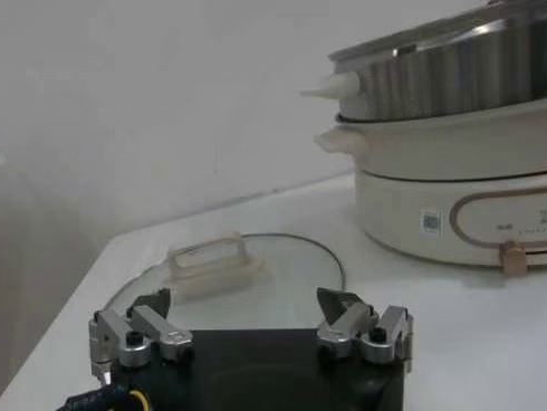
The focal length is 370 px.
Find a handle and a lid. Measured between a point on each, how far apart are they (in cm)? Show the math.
Handle: pixel (339, 86), depth ≈ 36.6 cm
Lid: pixel (270, 302), depth ≈ 38.3 cm
Offset across the image ≈ 22.9 cm
Depth offset = 38.3 − 36.6 = 1.7 cm
Straight-line distance = √(offset across the image² + depth offset²) = √(22.9² + 1.7²) = 23.0 cm
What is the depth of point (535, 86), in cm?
26.2
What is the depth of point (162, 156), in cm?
72.0
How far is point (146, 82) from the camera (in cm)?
68.0
